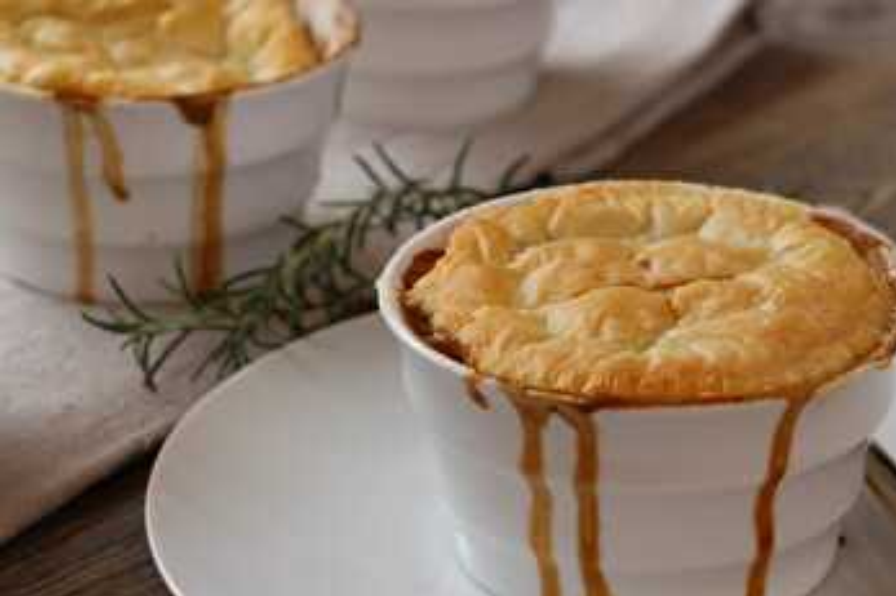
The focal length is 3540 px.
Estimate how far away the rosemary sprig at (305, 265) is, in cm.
78.5
